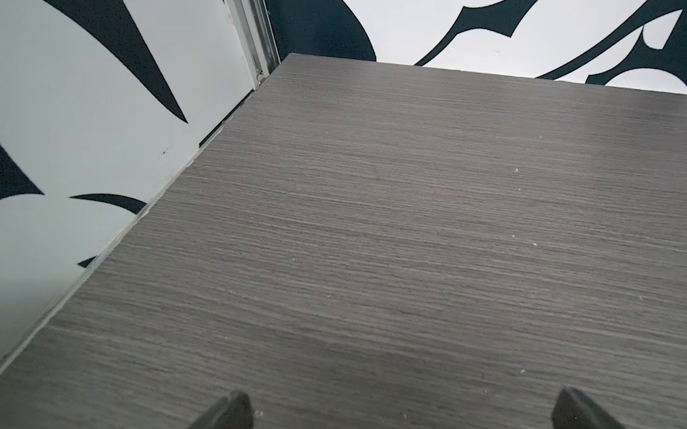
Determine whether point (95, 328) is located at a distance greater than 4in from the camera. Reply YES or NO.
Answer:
YES
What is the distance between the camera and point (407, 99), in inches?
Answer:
approximately 13.8in
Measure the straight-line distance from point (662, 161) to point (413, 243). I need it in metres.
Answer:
approximately 0.241m
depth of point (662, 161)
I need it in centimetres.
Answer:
approximately 24.3cm
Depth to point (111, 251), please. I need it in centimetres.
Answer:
approximately 24.9cm
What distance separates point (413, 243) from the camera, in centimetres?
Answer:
approximately 21.7cm
